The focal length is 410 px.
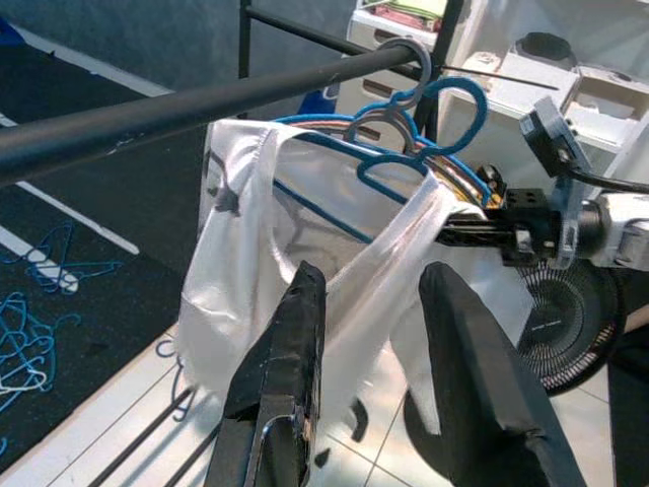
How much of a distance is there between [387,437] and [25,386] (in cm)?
88.8

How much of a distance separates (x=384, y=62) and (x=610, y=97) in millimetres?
1186

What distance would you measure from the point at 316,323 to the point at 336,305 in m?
0.270

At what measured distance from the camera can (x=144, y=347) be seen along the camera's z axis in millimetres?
1071

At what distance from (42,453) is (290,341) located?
3.505 ft

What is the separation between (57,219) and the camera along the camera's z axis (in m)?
1.330

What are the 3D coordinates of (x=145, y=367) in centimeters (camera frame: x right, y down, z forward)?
(-46.6, 32.1, 103.9)

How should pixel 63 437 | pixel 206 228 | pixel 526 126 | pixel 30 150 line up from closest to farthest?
pixel 30 150, pixel 526 126, pixel 206 228, pixel 63 437

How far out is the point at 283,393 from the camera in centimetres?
6.3

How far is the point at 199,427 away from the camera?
96.2 centimetres

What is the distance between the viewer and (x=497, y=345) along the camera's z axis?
0.231 feet

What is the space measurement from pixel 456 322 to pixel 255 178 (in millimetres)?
347

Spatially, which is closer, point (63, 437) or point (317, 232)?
point (317, 232)

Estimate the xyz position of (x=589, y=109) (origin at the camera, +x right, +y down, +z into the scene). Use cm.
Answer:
(80.3, -40.8, 124.4)

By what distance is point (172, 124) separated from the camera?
0.688ft

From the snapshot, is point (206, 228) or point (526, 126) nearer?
point (526, 126)

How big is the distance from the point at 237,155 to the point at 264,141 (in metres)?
0.033

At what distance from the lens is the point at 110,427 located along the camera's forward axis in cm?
91.8

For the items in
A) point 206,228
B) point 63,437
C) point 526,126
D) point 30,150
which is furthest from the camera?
point 63,437

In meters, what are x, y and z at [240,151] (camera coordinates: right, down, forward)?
(-0.087, -0.091, 0.411)

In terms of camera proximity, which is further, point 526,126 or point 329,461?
point 329,461

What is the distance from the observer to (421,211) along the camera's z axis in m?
0.324

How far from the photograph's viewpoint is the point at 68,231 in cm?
130.0
